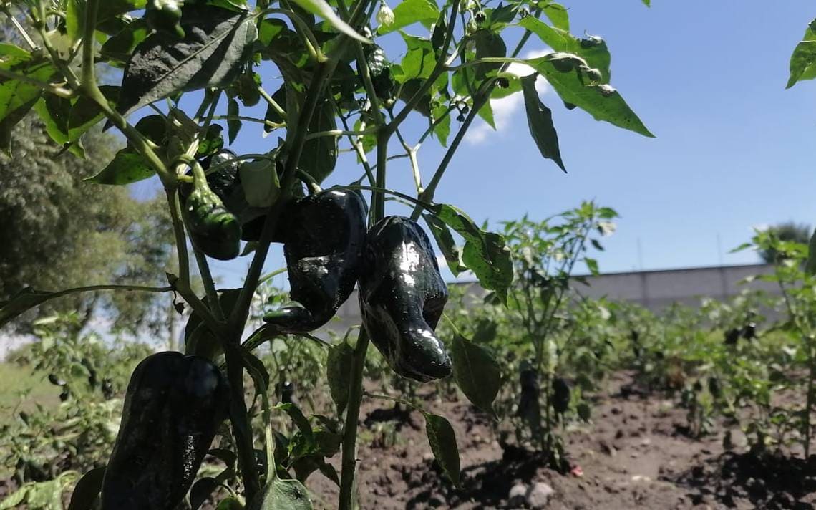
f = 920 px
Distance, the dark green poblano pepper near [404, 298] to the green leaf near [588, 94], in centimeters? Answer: It comes to 19.1 cm.
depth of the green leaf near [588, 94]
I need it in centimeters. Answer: About 62.8 cm.
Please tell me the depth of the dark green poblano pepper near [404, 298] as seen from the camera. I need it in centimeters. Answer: The depth is 58.6 cm.
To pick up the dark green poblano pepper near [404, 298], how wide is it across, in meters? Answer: Maybe 0.057 m.
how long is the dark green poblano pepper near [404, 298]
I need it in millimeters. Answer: Approximately 107 mm.
